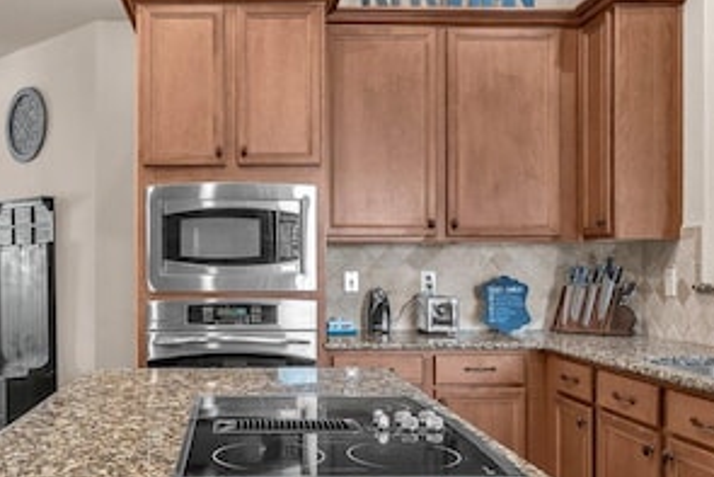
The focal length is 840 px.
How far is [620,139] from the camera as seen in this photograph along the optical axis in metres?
3.88

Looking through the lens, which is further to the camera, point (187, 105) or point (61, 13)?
point (61, 13)

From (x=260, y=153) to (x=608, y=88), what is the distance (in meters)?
1.53

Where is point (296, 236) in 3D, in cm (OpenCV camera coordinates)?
(-27, -1, 364)

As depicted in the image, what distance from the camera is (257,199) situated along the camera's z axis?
11.9 feet

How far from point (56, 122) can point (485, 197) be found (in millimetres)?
3560

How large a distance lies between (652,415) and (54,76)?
4.90 meters

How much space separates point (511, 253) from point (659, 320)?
2.50 ft

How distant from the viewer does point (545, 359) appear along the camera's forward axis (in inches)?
149

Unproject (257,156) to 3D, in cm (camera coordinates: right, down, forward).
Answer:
(-44, -35, 368)

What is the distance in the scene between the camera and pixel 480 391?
12.2 ft

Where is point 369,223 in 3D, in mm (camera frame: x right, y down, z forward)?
(43, -61, 3980)

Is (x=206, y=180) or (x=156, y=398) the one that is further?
(x=206, y=180)

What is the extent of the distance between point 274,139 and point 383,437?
2.45 m

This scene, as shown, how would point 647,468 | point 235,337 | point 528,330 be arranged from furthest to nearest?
point 528,330, point 235,337, point 647,468

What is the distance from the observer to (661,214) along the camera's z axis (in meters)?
3.87

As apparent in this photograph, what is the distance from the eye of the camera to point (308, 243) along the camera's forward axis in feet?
12.0

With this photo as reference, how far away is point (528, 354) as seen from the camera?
12.4 feet

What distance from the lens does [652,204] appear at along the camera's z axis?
3868 millimetres

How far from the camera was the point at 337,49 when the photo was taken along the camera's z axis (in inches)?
157

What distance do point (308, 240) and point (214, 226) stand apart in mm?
411

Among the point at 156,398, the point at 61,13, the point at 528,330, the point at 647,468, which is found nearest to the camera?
the point at 156,398

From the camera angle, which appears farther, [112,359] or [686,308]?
[112,359]
